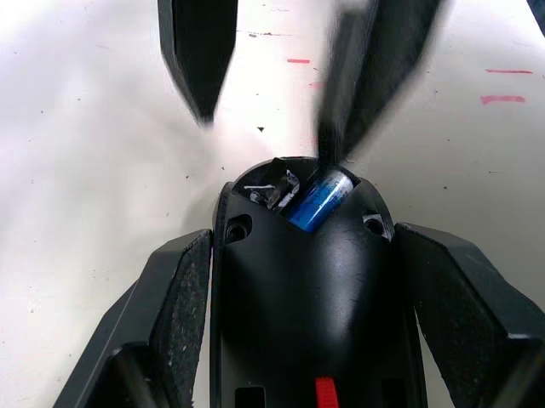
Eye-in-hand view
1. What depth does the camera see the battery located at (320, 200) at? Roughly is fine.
98 mm.
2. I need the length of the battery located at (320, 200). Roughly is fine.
21 mm.
